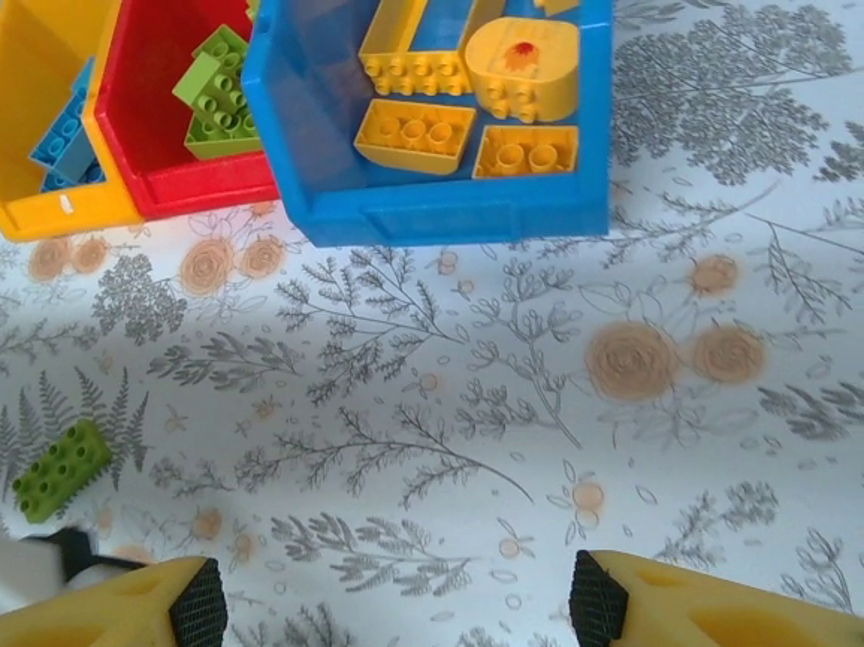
Swinging the camera to the right, is the red container located at column 141, row 118 lost from view earlier or later than the middle of the current shot? earlier
To push the red container located at column 141, row 118 aside, should the gripper travel along the left or right part of the frame? left
